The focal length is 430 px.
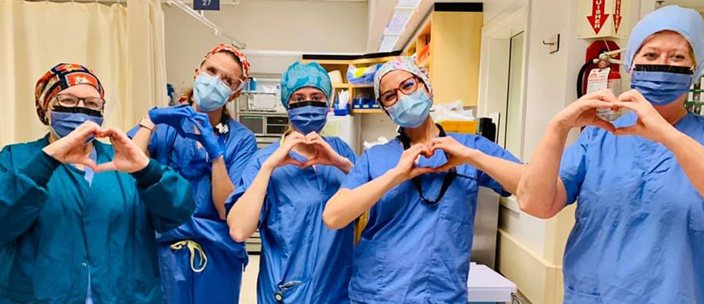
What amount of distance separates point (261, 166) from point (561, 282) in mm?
1349

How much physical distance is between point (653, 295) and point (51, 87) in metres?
1.51

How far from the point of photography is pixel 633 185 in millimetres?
964

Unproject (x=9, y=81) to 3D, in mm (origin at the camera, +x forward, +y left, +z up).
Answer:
(2768, 2187, 449)

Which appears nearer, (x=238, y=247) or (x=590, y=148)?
(x=590, y=148)

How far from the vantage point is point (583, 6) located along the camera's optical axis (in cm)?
173

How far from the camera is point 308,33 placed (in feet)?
19.5

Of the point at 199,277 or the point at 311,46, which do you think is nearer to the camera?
the point at 199,277

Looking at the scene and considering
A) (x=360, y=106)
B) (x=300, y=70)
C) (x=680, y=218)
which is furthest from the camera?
(x=360, y=106)

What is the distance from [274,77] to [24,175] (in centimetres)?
517

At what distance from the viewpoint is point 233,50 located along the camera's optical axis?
1523 millimetres

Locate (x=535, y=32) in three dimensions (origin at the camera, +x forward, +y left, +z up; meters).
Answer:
(2.10, -0.89, 0.58)

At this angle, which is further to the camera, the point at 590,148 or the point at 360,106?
the point at 360,106

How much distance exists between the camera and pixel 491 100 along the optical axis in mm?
3137

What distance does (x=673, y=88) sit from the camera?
92cm

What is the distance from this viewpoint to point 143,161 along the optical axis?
3.61 feet

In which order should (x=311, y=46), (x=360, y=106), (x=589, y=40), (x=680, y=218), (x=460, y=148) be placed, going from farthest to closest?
(x=311, y=46), (x=360, y=106), (x=589, y=40), (x=460, y=148), (x=680, y=218)

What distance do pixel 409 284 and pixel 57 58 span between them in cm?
280

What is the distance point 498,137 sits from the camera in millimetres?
3133

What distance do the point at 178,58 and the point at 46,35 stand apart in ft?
10.3

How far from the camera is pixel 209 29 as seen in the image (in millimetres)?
5879

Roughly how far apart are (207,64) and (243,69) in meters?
0.12

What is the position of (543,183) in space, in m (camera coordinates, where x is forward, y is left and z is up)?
(0.99, -0.44, -0.07)
